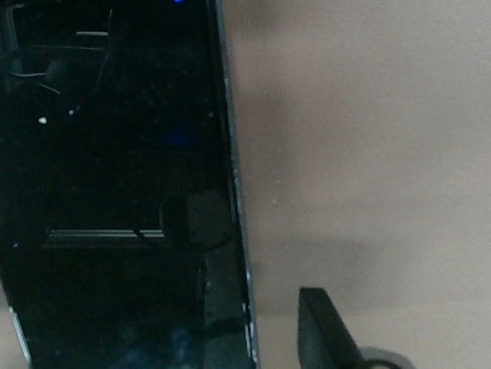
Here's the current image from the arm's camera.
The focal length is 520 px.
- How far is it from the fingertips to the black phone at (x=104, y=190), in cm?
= 4.9
